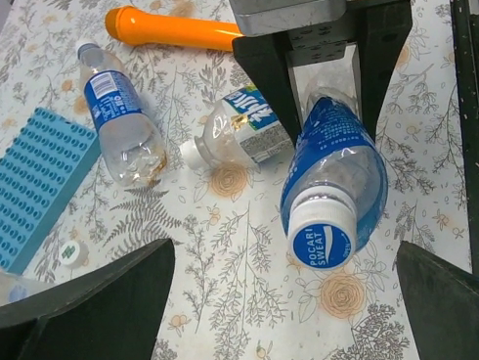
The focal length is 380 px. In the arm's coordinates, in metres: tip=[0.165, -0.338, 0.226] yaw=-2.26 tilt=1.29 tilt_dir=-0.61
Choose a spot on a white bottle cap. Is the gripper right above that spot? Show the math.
White bottle cap: at (322, 222)
Spot straight below the gripper: (297, 261)
Error right in the picture ≈ 0.013 m
Error up in the picture ≈ 0.013 m
Picture right, in the arm's axes = (cos(yaw), sin(yaw)) = (cos(-2.26), sin(-2.26)) = (-0.636, -0.772)
Picture up, in the arm's axes = (-sin(yaw), cos(yaw)) = (0.772, -0.636)
Move = error right × picture right + error up × picture up = 0.013 × (-0.636, -0.772) + 0.013 × (0.772, -0.636) = (0.002, -0.018) m
Target = tip + move = (0.165, -0.338) + (0.002, -0.018) = (0.167, -0.356) m
Length of the move = √(0.002² + (-0.018)²) = 0.018 m
Lined up (within 0.02 m)? 0.018 < 0.02, so yes
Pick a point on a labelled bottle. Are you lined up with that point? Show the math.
Labelled bottle: at (131, 141)
Spot straight below the gripper: (297, 261)
Error right in the picture ≈ -0.215 m
Error up in the picture ≈ 0.176 m
Picture right, in the arm's axes = (cos(yaw), sin(yaw)) = (cos(-2.26), sin(-2.26)) = (-0.636, -0.772)
Picture up, in the arm's axes = (-sin(yaw), cos(yaw)) = (0.772, -0.636)
Move = error right × picture right + error up × picture up = -0.215 × (-0.636, -0.772) + 0.176 × (0.772, -0.636) = (0.273, 0.054) m
Target = tip + move = (0.165, -0.338) + (0.273, 0.054) = (0.438, -0.284) m
Length of the move = √(0.273² + 0.054²) = 0.278 m
Lined up (within 0.02 m)? 0.278 ≥ 0.02, so no
